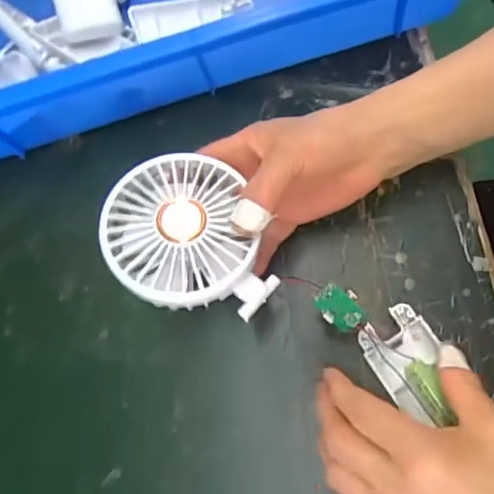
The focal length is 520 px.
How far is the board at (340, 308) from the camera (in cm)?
31.1
